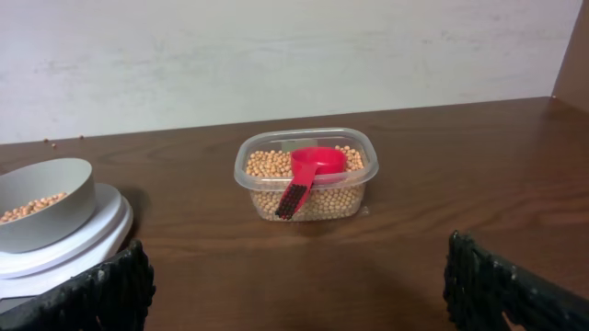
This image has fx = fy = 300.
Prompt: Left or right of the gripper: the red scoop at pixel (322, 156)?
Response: right

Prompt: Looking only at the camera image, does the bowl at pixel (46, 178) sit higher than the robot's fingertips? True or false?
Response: true

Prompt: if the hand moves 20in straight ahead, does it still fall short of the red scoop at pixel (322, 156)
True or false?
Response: false

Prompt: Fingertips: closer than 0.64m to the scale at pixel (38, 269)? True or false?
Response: true

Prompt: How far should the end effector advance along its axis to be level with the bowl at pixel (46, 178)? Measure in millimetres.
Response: ~236mm

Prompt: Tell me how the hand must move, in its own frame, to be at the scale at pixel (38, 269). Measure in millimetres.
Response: left 239mm, down 135mm, forward 138mm

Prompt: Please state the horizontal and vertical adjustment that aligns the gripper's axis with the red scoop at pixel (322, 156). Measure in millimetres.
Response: right 35mm, down 68mm

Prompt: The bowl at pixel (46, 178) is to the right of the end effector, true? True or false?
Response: false

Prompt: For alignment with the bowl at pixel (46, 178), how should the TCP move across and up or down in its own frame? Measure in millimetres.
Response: left 291mm, down 90mm

